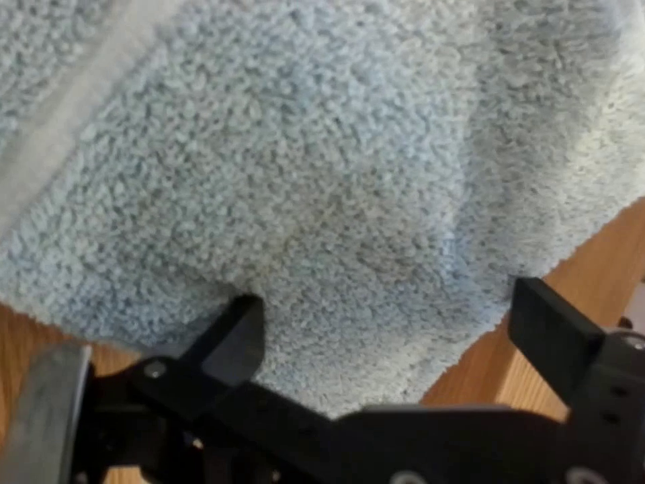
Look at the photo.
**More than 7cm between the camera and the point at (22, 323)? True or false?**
True.

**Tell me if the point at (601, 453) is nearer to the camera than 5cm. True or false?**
False.

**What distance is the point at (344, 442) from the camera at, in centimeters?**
7.8

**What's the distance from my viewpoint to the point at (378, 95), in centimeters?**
12.4

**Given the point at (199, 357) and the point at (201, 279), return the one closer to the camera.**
point at (199, 357)

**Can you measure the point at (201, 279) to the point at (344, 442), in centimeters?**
7.0

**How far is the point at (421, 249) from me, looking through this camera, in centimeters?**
15.2

